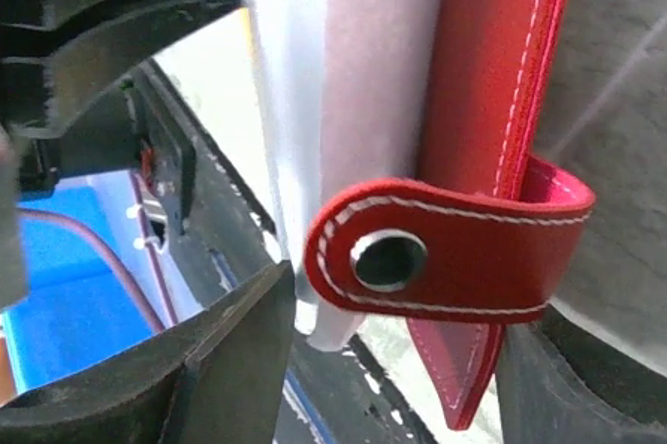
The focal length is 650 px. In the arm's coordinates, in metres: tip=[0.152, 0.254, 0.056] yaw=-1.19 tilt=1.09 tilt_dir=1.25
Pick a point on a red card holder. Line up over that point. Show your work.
Red card holder: pixel (440, 247)
Going straight down, the gripper lands at: (533, 244)
Error right in the picture ≈ 0.044 m (as if seen from straight overhead; perspective puts the point's pixel left of the landing spot)
Error up in the picture ≈ 0.024 m
Picture right, in the arm's axes = (cos(yaw), sin(yaw)) = (cos(-1.19), sin(-1.19)) = (0.372, -0.928)
Picture up, in the arm's axes = (-sin(yaw), cos(yaw)) = (0.928, 0.372)
Move = error right × picture right + error up × picture up = 0.044 × (0.372, -0.928) + 0.024 × (0.928, 0.372) = (0.039, -0.032) m
Goal = tip + move = (0.152, 0.254) + (0.039, -0.032) = (0.191, 0.222) m
Length of the move = √(0.039² + (-0.032)²) = 0.050 m
Lined up to begin with (within 0.02 m)? 0.050 ≥ 0.02, so no
